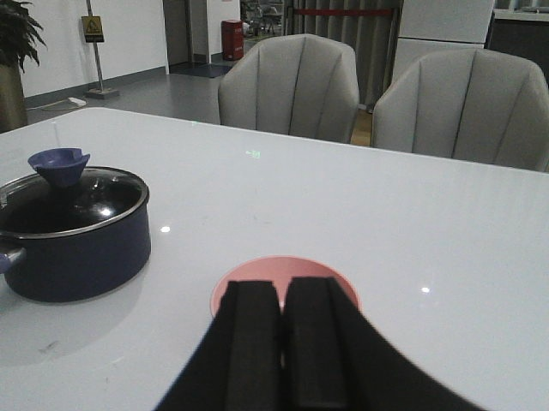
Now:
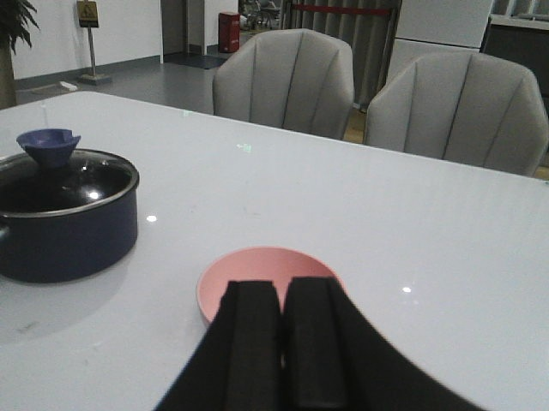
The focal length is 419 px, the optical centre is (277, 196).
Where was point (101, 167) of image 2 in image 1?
[111, 184]
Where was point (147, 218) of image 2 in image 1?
[161, 231]
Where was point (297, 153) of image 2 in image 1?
[305, 159]
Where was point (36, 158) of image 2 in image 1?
[48, 179]
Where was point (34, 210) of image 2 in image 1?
[49, 230]
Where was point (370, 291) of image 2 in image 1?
[384, 296]
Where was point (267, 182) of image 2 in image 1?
[276, 190]
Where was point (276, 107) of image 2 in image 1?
[282, 113]
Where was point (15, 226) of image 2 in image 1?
[29, 247]
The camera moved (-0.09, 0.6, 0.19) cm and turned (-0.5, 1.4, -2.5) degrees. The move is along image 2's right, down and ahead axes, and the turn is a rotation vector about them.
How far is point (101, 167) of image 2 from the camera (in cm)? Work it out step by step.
In image 1: (111, 184)
Lens distortion: small
Without the rotation = (111, 184) rotated by (0.5, -1.4, 2.5) degrees = (100, 173)
Shift in y = 173 - 167 = 6 px, too small to triangulate
Depth by eye ≈ 49.4 cm
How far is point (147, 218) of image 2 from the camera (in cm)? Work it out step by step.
In image 1: (161, 231)
Lens distortion: small
Without the rotation = (161, 231) rotated by (0.5, -1.4, 2.5) degrees = (149, 222)
Shift in y = 222 - 218 = 4 px, too small to triangulate
Depth by eye ≈ 57.4 cm
